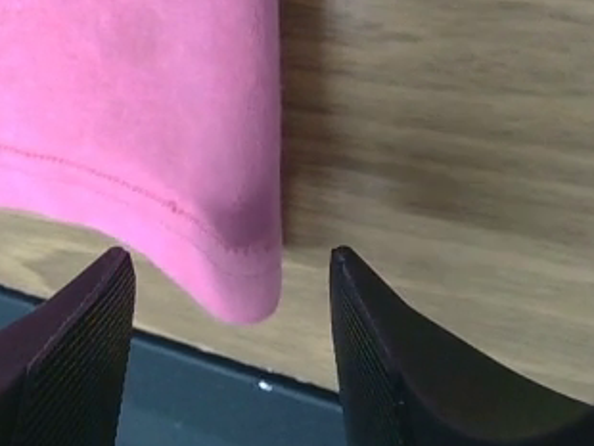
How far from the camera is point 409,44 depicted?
0.135m

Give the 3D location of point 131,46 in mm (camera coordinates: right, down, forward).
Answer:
(-35, -37, 154)

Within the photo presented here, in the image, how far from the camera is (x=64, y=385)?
9.7cm

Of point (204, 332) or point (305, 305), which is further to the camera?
point (204, 332)

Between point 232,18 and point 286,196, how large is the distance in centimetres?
4.9

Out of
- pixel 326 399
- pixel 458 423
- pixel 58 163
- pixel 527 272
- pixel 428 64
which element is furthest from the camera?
pixel 326 399

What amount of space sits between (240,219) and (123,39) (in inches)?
1.78

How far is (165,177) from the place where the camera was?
0.168 m

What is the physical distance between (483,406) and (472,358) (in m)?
0.017

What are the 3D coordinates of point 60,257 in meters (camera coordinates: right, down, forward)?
(-0.073, 0.010, 0.229)

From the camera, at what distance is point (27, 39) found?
167 mm

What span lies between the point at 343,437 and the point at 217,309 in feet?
0.242

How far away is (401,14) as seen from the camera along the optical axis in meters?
0.131

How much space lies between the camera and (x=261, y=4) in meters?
0.132

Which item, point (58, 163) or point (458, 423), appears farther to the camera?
point (58, 163)

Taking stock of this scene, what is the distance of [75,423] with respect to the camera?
0.103 metres

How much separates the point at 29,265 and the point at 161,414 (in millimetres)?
70

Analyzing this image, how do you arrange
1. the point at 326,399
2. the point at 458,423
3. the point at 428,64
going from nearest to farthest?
the point at 458,423 < the point at 428,64 < the point at 326,399

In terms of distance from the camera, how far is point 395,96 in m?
0.143

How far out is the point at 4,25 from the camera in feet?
0.548

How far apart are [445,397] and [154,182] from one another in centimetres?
10.8

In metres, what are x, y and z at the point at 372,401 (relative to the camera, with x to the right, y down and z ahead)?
(0.009, 0.022, 0.095)

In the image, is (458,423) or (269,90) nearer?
(458,423)
